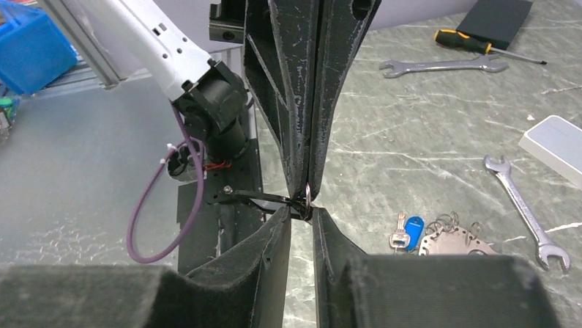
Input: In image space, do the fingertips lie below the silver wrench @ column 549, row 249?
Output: No.
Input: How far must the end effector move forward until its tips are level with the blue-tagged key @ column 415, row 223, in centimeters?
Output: Roughly 13.7 cm.
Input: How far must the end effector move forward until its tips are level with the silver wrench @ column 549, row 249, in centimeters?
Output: Roughly 9.2 cm.
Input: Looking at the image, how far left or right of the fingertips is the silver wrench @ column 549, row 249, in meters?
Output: 0.284 m right.
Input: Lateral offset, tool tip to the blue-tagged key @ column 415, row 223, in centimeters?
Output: That's 13.6 cm right.
